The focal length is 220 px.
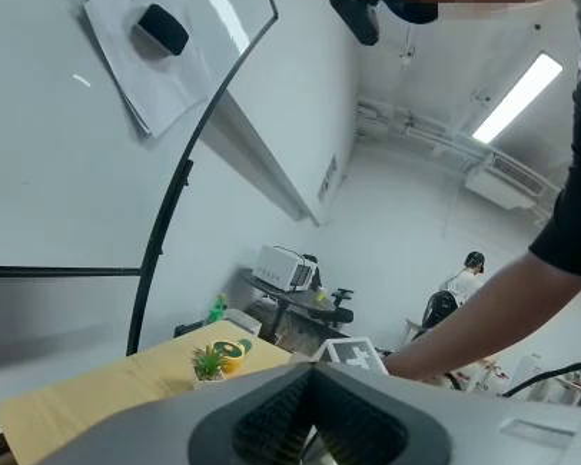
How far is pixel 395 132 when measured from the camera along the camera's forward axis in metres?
3.112

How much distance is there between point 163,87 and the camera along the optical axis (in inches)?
16.16

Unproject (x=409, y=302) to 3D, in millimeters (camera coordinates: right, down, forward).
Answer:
(1830, 1056, 2859)

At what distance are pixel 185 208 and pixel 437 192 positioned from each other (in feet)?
11.446

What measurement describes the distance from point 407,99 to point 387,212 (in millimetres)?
1688

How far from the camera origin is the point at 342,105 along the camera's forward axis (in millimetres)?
2129

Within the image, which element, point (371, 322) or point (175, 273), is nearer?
point (175, 273)

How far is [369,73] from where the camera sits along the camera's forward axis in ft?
7.336

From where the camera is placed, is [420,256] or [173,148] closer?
[173,148]

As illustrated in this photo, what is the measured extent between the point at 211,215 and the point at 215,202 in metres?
0.079

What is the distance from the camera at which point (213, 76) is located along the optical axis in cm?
51.5

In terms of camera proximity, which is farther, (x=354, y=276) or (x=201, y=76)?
(x=354, y=276)

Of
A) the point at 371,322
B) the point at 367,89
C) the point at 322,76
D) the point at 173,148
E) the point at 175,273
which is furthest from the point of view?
the point at 371,322

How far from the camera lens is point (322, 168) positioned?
7.638 ft

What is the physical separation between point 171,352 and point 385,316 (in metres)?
3.233

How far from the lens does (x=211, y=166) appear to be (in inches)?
44.19

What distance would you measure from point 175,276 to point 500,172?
3745 millimetres

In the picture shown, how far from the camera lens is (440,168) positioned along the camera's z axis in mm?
3014

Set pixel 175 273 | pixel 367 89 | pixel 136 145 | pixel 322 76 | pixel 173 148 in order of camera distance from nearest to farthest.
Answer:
1. pixel 136 145
2. pixel 173 148
3. pixel 175 273
4. pixel 322 76
5. pixel 367 89

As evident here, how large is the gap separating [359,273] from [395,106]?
2506mm

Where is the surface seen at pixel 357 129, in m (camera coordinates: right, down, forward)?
(1.086, -1.781, 3.415)

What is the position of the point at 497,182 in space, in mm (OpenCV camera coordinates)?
(2871, -819, 2231)

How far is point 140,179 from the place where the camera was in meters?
0.460
